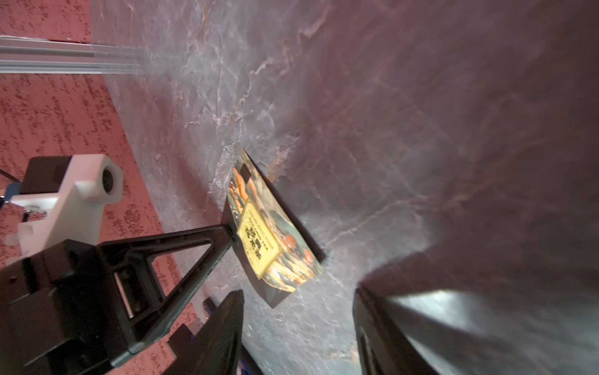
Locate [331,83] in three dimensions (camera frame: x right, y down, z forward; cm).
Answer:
(1.3, -3.3, 7.5)

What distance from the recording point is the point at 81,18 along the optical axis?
0.320 meters

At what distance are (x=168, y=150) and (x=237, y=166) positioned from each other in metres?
0.136

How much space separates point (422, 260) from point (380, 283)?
2.2 centimetres

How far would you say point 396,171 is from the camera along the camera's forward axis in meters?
0.068

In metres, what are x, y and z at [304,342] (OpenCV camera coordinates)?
(0.007, 0.102, 0.145)

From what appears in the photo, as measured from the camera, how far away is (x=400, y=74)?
6.0 cm

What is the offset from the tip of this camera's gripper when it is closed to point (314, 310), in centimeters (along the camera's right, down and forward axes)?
(1.1, 1.9, 2.9)

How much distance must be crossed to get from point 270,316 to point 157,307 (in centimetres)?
8.3

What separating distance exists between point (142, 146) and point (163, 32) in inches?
7.90

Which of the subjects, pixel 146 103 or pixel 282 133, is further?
pixel 146 103

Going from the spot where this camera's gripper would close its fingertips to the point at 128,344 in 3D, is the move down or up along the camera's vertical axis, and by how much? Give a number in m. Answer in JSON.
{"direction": "down", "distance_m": 0.034}

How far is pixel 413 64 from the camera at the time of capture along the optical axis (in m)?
0.057

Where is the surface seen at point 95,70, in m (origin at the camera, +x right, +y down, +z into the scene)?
(-0.366, -0.192, 0.384)

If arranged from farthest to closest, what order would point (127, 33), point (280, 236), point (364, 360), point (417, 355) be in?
point (127, 33)
point (280, 236)
point (364, 360)
point (417, 355)

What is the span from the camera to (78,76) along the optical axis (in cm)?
37.9

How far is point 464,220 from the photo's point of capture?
60 millimetres

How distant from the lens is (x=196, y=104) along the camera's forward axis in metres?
0.149

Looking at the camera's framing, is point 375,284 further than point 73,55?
No

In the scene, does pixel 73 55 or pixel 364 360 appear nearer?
pixel 364 360

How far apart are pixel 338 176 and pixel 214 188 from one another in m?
0.122

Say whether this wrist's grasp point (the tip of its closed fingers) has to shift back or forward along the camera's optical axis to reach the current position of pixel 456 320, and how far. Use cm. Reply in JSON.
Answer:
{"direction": "back", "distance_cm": 2.6}

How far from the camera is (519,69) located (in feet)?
0.146

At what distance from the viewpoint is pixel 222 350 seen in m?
0.074

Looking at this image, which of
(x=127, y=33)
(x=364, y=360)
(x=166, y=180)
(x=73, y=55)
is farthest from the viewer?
(x=73, y=55)

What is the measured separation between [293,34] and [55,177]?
0.188m

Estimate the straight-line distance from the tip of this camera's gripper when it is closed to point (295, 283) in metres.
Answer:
0.034
